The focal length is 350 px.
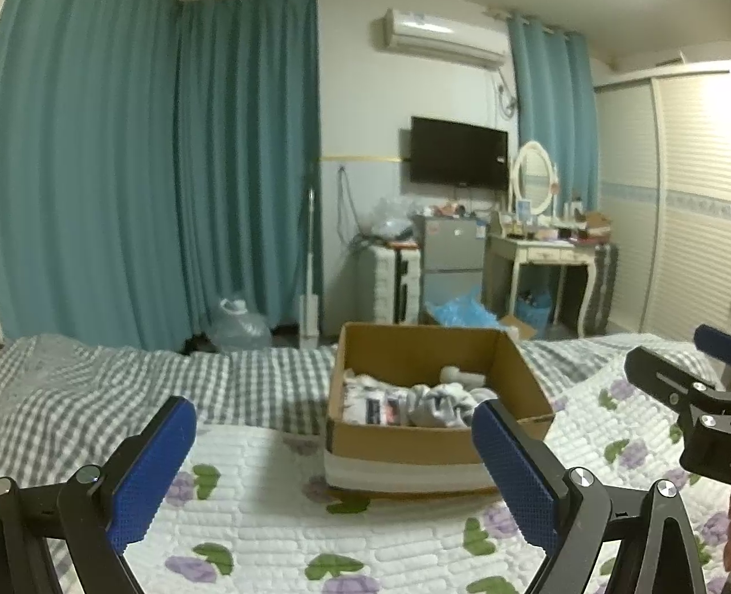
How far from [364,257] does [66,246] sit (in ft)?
5.00

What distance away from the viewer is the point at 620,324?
221.6 cm

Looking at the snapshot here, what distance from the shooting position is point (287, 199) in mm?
2098

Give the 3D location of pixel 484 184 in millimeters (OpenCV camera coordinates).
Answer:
(801, -748, 2176)

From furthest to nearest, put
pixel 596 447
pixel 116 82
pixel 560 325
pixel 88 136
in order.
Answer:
pixel 560 325, pixel 116 82, pixel 88 136, pixel 596 447

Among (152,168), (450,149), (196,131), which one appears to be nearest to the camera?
(152,168)

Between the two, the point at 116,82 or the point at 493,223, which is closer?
the point at 116,82

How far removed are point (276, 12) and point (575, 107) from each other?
2.30 meters

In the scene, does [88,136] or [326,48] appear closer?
[88,136]

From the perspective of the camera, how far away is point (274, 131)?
1.97 meters

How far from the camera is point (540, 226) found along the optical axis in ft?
6.95

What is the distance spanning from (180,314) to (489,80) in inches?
102.61

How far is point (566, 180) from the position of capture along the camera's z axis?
224.9cm

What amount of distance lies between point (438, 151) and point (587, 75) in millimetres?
1667

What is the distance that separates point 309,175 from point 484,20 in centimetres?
181.2

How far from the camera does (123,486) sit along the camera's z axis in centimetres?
5.8

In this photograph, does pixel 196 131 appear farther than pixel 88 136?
Yes

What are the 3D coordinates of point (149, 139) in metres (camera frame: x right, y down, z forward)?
(-1.080, -0.823, 1.419)

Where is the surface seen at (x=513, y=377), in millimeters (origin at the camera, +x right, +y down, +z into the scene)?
(181, 95, 394)

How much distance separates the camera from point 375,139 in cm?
203.9

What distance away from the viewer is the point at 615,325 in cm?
226.7

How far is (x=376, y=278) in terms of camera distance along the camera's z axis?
6.079 ft

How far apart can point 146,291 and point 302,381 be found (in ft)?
4.48
